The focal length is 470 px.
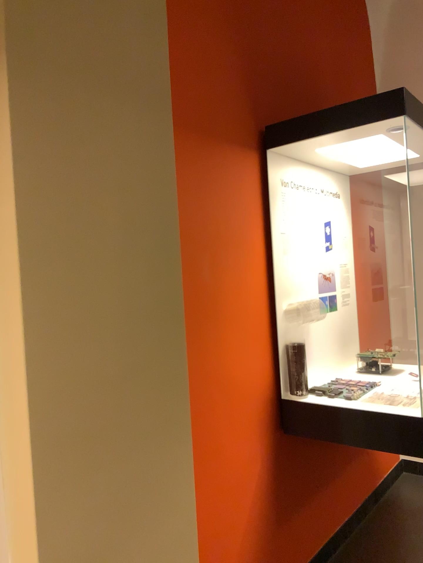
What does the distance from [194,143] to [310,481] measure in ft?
5.49

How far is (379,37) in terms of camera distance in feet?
10.6

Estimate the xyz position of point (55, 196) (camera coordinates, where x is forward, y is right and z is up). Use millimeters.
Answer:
(1104, -364, 186)

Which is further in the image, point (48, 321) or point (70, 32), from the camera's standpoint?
point (70, 32)

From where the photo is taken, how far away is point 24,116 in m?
1.05

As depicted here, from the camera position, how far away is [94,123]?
1.21m

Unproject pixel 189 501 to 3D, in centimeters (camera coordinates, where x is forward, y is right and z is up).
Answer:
(143, -6, -69)

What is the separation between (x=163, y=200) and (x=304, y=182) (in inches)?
44.9

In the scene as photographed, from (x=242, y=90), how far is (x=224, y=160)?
36 cm

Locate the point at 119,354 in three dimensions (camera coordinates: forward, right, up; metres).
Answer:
(1.24, -0.24, -0.21)

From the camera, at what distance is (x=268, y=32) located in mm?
2168

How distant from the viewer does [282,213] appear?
2.14 m

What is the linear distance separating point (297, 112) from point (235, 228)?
863 mm

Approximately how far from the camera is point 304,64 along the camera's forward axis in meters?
2.44

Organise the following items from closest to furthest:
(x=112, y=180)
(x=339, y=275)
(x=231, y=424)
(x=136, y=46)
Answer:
(x=112, y=180), (x=136, y=46), (x=231, y=424), (x=339, y=275)

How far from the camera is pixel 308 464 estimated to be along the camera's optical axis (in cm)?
227

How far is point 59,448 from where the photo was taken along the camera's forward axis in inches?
42.8

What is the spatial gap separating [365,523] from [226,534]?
48.8 inches

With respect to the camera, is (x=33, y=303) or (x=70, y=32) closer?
(x=33, y=303)

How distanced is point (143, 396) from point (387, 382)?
4.22 ft

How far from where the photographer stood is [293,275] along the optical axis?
7.18 feet

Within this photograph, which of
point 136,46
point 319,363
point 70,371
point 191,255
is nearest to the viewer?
point 70,371

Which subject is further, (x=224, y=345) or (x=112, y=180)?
(x=224, y=345)
